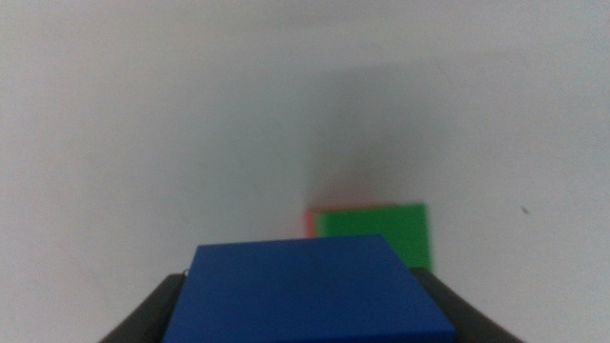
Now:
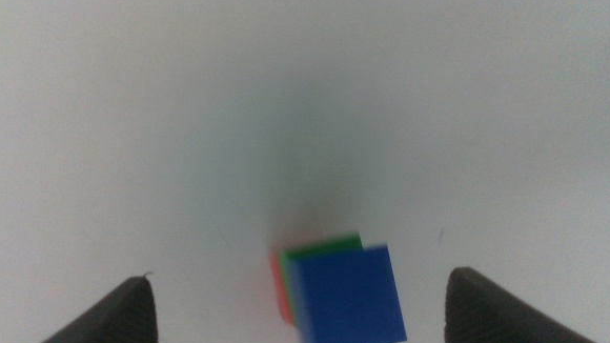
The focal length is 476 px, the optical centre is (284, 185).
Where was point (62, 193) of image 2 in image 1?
[86, 128]
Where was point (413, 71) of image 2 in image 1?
[516, 20]
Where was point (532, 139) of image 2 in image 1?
out of view
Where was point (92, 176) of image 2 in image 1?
[120, 112]
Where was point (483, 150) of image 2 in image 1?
[590, 128]
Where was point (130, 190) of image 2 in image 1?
[162, 133]
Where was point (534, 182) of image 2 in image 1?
out of view
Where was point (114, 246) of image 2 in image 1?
[138, 195]
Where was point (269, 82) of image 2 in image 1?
[335, 19]
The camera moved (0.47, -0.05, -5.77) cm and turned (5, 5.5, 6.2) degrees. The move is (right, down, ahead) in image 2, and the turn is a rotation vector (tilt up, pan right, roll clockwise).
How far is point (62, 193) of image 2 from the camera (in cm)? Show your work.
Match in image 1: (86, 128)
Lens distortion: small
Without the rotation = (86, 128) rotated by (-5, -5.5, -6.2) degrees = (28, 193)
Parallax in x = 28 - 62 = -34 px
Pixels from centre = 28 - 284 = -256 px
Depth = (focal length * move right - pixels from centre * move ahead) / parallax = (476 * 0.47 - (-256) * (-5.77)) / (-34) = (223.72 - 1477.12) / (-34) = -1253.4 / (-34) = 36.9 cm
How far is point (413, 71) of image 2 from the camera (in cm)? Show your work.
Match in image 1: (516, 20)
Lens distortion: small
Without the rotation = (516, 20) rotated by (-5, -5.5, -6.2) degrees = (441, 51)
Parallax in x = 441 - 413 = 28 px
Pixels from centre = 441 - 284 = 157 px
Depth = (focal length * move right - pixels from centre * move ahead) / parallax = (476 * 0.47 - 157 * (-5.77)) / 28 = (223.72 - (-905.89)) / 28 = 1129.61 / 28 = 40.3 cm
